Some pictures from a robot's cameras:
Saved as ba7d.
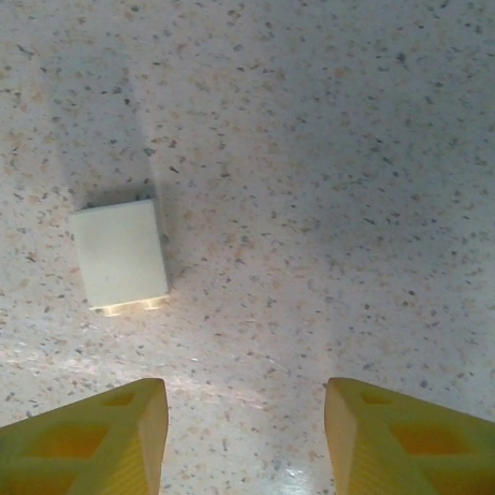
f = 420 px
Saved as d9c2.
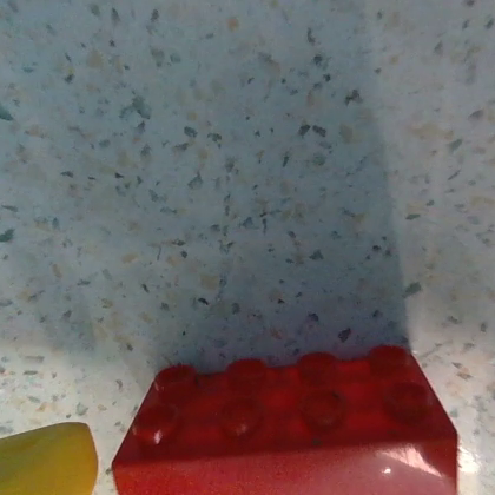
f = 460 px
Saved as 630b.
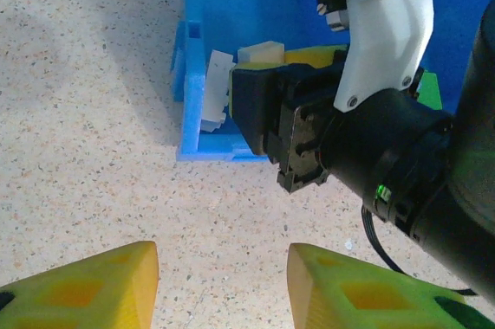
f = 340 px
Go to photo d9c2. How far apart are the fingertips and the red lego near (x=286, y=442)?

11 millimetres

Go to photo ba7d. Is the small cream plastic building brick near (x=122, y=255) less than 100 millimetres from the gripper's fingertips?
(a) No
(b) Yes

b

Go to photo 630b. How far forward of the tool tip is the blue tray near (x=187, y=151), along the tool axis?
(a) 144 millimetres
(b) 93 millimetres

a

